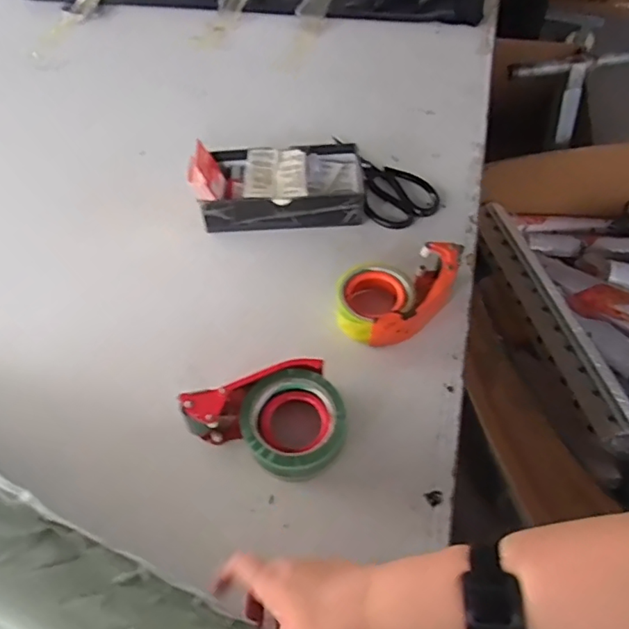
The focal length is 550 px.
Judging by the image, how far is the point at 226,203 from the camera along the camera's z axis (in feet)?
2.349

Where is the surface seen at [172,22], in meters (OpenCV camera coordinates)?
(-0.284, -0.580, 1.086)

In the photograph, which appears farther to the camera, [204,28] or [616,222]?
[616,222]

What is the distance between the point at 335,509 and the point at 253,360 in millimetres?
195

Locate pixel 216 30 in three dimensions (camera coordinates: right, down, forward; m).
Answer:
(-0.193, -0.555, 1.073)

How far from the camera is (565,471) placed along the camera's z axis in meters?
0.897

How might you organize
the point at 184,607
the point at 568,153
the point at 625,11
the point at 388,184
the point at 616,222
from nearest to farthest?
the point at 184,607 → the point at 388,184 → the point at 568,153 → the point at 616,222 → the point at 625,11

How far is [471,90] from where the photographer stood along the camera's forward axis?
924 mm

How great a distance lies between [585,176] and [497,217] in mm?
238

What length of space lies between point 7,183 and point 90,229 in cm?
18.9

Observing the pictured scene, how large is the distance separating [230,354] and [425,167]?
1.350ft

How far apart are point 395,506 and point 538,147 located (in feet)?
3.259

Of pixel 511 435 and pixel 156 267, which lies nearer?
pixel 156 267

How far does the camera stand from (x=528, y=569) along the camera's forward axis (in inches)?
14.05

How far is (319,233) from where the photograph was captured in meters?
0.755

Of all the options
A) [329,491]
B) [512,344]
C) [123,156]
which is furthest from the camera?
[512,344]

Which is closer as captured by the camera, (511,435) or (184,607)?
(184,607)

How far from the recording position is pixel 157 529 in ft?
1.702

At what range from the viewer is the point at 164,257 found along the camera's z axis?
29.44 inches

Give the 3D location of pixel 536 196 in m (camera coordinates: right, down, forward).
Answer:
(0.540, -0.289, 1.373)

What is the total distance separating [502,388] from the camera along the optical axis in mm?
993

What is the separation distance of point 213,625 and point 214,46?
987 mm

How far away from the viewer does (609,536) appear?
1.138 ft
